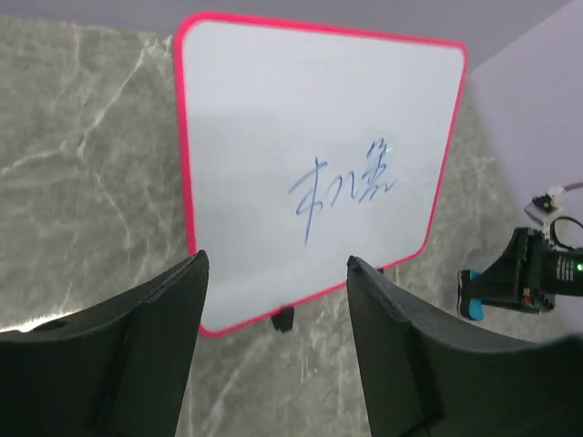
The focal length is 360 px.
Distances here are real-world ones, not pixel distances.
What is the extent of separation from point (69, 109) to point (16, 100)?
0.044m

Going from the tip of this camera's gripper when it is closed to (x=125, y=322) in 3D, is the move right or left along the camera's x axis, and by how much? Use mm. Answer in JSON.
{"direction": "left", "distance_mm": 31}

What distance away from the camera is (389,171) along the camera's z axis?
409mm

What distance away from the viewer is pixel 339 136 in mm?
346

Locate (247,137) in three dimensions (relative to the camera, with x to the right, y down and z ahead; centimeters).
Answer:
(-3.5, -6.7, 29.0)

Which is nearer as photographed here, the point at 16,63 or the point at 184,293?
the point at 184,293

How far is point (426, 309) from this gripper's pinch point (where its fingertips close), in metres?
0.072

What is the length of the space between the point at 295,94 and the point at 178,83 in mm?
100

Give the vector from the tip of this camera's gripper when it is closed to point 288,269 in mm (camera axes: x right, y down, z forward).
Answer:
(4, 33, 223)

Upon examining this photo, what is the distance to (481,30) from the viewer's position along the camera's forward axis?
2.222 ft

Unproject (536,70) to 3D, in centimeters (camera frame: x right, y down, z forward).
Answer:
(50.9, -31.1, 73.0)

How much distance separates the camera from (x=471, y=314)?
498 millimetres

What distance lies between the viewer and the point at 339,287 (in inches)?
17.08

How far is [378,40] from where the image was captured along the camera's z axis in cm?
33.1

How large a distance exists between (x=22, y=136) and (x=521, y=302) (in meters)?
0.596

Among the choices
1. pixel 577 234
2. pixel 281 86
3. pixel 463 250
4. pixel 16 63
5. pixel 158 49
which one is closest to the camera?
pixel 281 86

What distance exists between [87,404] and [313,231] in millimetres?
315

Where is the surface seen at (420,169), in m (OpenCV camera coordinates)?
(0.162, -0.064, 0.443)

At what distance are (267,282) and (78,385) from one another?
0.992ft

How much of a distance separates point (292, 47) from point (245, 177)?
0.365 feet

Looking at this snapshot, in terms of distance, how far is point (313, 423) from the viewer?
15.59 inches

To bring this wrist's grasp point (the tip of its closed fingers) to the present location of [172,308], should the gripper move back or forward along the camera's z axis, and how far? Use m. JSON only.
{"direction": "back", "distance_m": 0.041}

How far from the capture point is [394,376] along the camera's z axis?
0.082m

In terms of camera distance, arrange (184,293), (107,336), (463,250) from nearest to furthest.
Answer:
(107,336)
(184,293)
(463,250)

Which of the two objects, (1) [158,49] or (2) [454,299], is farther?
(2) [454,299]

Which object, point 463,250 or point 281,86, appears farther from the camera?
point 463,250

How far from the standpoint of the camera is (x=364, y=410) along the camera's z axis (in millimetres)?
433
